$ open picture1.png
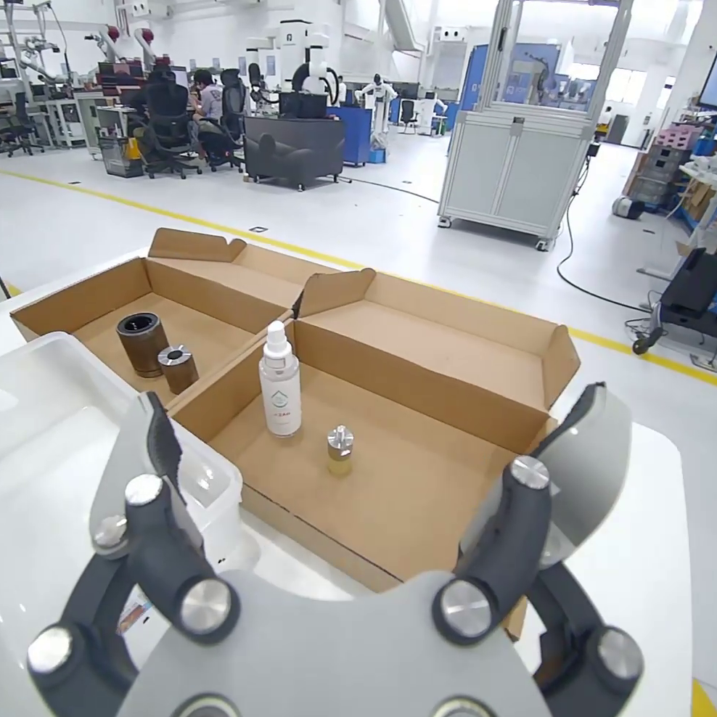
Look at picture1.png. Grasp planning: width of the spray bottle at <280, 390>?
roughly 3.9 cm
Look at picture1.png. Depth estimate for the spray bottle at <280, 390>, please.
That's 34.6 cm.
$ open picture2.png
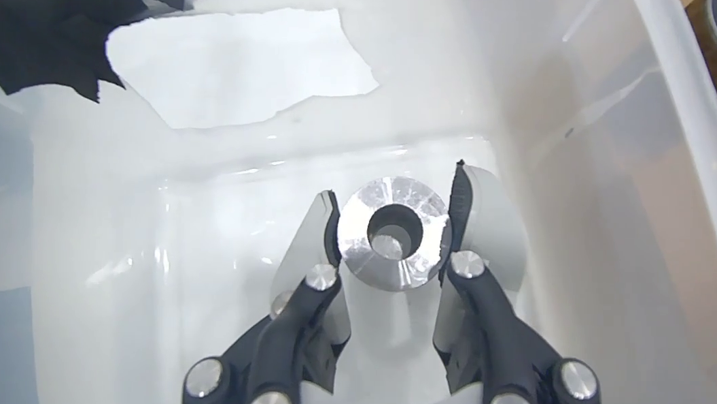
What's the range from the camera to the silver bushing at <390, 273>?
10.2 cm, roughly.
